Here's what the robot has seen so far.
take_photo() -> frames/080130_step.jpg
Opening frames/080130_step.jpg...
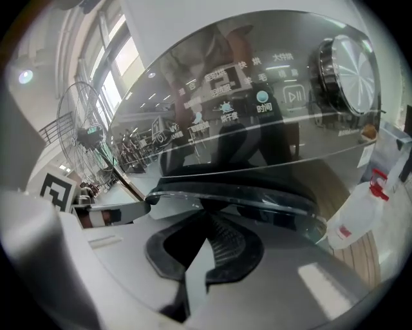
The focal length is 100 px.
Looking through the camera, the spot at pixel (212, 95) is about seven centimetres away.
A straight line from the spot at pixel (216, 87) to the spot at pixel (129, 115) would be twelve centimetres long.
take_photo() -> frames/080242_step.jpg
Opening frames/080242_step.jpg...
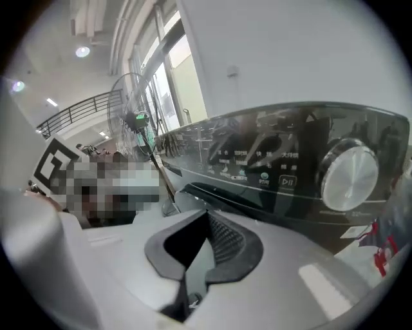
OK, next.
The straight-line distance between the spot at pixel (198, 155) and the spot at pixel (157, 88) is two hundred sixty-four centimetres.
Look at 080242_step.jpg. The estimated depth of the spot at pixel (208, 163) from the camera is fifteen centimetres.
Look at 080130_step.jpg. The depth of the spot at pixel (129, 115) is ten centimetres.
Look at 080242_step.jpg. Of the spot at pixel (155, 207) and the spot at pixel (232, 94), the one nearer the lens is the spot at pixel (232, 94).
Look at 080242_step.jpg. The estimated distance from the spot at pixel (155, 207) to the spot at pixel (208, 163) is one hundred thirty-seven centimetres.
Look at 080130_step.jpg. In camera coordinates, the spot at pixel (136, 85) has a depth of eight centimetres.
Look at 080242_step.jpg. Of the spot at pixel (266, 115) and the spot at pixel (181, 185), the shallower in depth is the spot at pixel (266, 115).
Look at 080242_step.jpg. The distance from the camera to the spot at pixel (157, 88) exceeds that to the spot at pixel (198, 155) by one hundred sixty-two centimetres.
